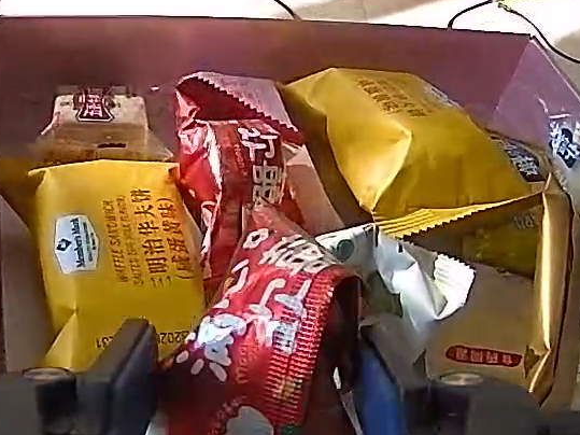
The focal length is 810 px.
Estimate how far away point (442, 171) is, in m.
0.264
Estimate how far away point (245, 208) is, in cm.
24.3
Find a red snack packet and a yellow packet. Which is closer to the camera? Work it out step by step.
Red snack packet: pixel (250, 433), depth ~ 13.6 cm
Yellow packet: pixel (112, 228), depth ~ 23.2 cm
Depths: 13.6 < 23.2
Answer: red snack packet
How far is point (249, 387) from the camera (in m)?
0.139
